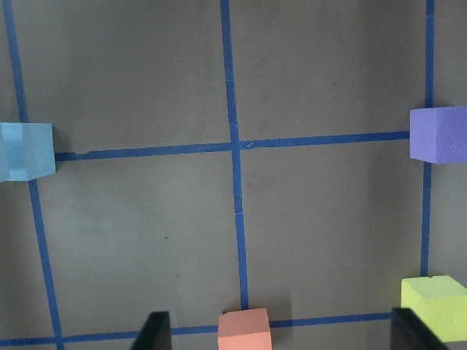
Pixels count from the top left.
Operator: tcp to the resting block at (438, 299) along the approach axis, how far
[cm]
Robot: Roughly 24.8 centimetres.
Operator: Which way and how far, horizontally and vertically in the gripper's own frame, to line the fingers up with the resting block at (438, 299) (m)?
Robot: Right: 0.203 metres / down: 0.100 metres.
